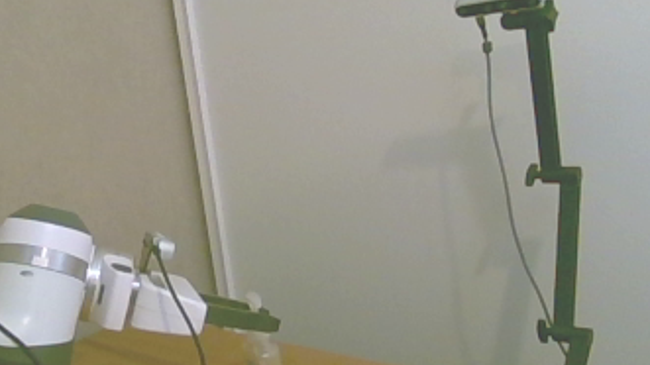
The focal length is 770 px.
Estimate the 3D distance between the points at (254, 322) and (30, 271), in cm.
27.2
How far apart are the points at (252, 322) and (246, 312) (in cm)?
1.4
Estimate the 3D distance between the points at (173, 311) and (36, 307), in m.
0.144
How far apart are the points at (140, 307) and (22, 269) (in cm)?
13.1
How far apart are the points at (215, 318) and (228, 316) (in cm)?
1.7
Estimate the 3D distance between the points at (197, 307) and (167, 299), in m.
0.032
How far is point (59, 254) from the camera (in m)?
0.753
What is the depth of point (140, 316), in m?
0.807
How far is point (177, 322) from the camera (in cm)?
80.8
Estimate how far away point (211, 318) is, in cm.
87.2
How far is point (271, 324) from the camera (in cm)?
90.1
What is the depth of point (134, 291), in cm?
82.0
